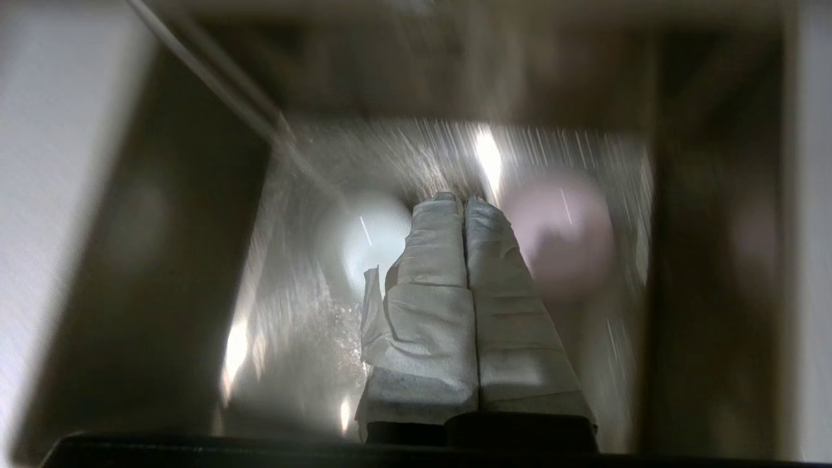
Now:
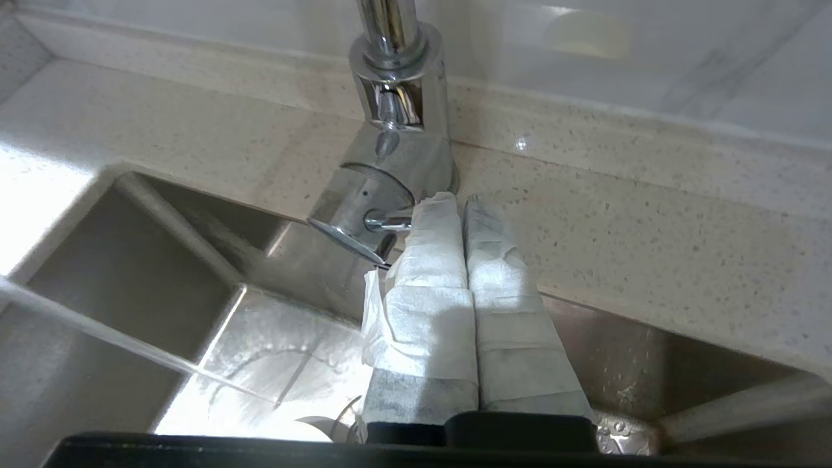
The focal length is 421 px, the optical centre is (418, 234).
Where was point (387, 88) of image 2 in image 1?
out of view
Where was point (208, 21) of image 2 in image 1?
out of view
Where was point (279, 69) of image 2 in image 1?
out of view
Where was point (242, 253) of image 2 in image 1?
[279, 78]
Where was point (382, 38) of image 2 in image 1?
out of view
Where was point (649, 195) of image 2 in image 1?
out of view
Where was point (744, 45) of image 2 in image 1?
out of view
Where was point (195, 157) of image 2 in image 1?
out of view
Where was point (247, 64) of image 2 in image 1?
out of view
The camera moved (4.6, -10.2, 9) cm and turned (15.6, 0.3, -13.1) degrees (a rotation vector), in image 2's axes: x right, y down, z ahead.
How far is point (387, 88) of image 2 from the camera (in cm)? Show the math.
Same point in image 1: out of view, so can't triangulate
Estimated depth ≈ 19.8 cm
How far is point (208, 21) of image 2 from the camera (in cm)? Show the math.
Same point in image 1: out of view, so can't triangulate
Estimated depth ≈ 32.3 cm
